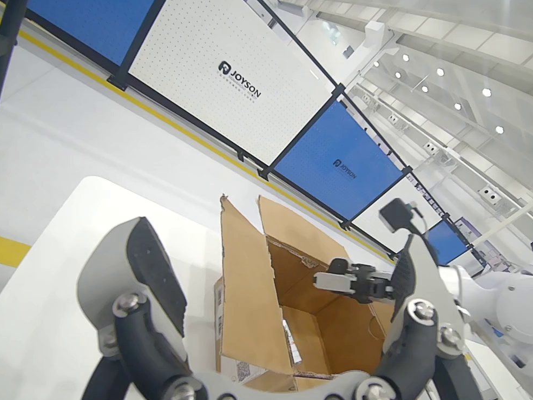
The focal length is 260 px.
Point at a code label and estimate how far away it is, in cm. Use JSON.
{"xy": [242, 371], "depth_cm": 37.6}
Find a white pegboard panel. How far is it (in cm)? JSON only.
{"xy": [188, 30], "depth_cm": 184.5}
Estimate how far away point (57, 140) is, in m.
1.222
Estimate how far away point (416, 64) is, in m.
6.923
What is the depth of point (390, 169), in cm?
300.7
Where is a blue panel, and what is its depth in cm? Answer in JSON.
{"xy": [361, 188], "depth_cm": 314.6}
